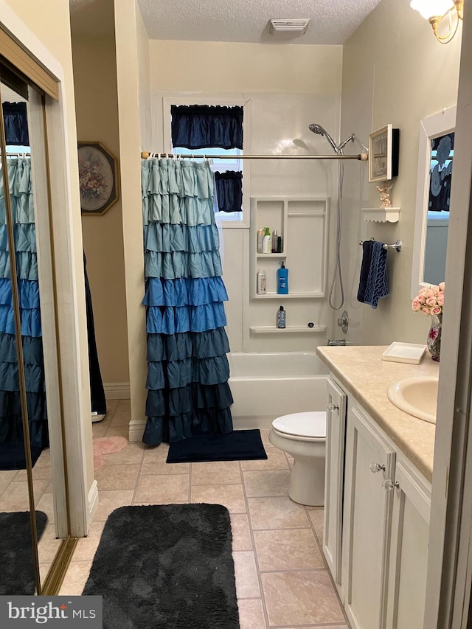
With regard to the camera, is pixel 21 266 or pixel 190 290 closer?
pixel 21 266

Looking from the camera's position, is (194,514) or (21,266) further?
(194,514)

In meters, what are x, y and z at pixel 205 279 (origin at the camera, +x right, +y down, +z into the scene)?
(-0.20, -0.23, 3.31)

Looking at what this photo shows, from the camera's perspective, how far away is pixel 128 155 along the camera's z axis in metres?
3.16

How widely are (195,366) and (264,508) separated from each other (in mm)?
1098

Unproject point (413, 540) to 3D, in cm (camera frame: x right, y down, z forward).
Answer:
(44, 56, 125)

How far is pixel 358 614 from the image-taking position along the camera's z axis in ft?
5.68

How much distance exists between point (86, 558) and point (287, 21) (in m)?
3.39

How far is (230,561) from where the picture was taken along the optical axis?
224cm

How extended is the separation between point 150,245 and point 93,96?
4.94 feet

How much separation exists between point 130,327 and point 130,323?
2 centimetres

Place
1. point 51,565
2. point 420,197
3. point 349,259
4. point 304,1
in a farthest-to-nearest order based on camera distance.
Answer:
point 349,259, point 304,1, point 420,197, point 51,565

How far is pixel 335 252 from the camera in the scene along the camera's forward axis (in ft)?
13.5

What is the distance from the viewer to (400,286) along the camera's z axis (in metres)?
2.83

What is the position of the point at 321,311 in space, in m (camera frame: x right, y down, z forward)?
(0.71, -0.02, 4.24)

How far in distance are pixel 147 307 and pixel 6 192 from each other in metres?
1.78

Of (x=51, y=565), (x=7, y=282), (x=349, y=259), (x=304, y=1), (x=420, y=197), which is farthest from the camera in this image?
(x=349, y=259)

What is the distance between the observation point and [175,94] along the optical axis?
384 cm

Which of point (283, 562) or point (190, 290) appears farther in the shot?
point (190, 290)

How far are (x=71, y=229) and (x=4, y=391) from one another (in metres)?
0.86

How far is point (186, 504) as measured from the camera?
269 centimetres

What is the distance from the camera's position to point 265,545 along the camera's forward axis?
2.37 meters

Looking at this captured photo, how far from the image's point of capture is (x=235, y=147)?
13.0 feet
